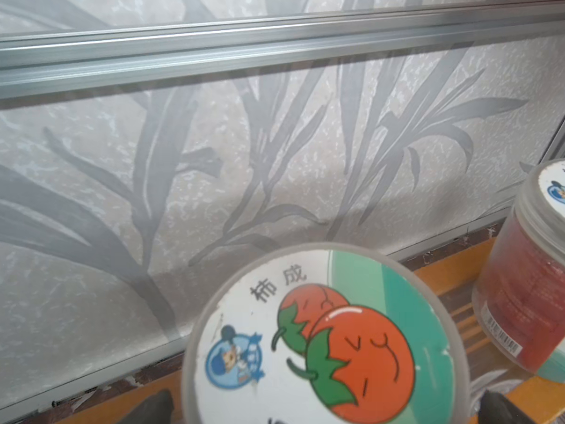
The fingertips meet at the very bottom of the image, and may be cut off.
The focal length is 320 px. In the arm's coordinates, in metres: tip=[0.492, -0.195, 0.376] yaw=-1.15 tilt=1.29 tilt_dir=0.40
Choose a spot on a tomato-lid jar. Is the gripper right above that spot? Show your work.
Tomato-lid jar: pixel (325, 378)
Where the gripper would land: (322, 410)
Gap right in the picture ≈ -0.001 m
Gap up in the picture ≈ 0.001 m
Picture right, in the arm's axes = (cos(yaw), sin(yaw)) = (cos(-1.15), sin(-1.15)) = (0.408, -0.913)
Picture up, in the arm's axes = (-sin(yaw), cos(yaw)) = (0.913, 0.408)
Move = gap right · picture right + gap up · picture up = -0.001 · (0.408, -0.913) + 0.001 · (0.913, 0.408) = (0.001, 0.001) m
Target = tip + move = (0.492, -0.195) + (0.001, 0.001) = (0.493, -0.194) m
Distance to move = √(0.001² + 0.001²) = 0.001 m
Lined up (within 0.02 m)? 0.001 < 0.02, so yes
